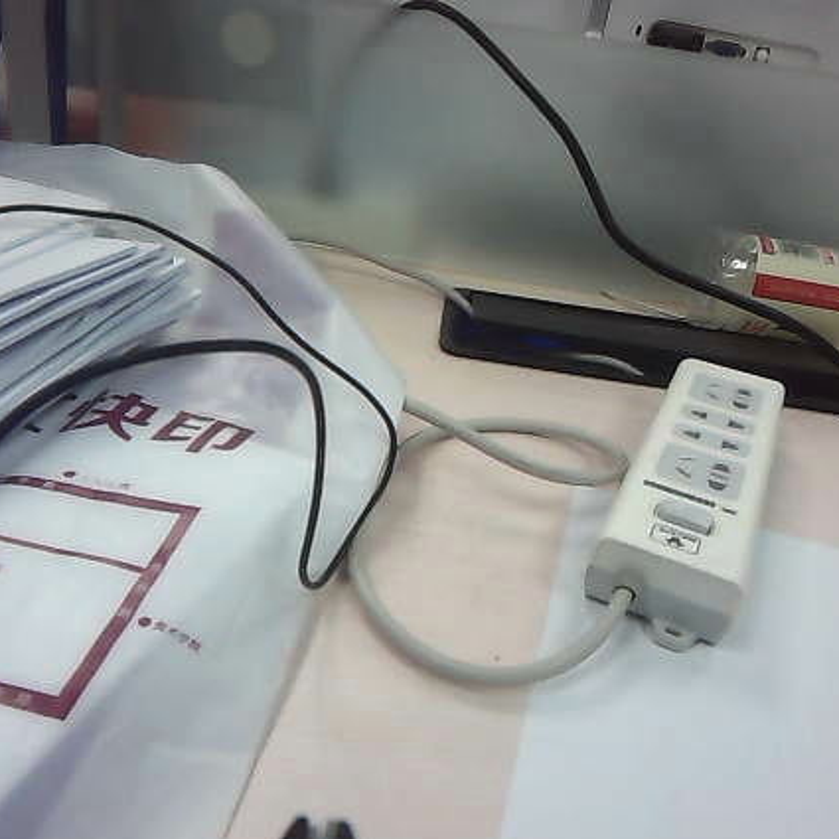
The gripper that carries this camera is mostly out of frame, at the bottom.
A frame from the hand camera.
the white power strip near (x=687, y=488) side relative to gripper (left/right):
right
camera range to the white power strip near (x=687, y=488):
0.371 m
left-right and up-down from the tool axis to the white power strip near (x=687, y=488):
0.123 m to the right, 0.105 m down
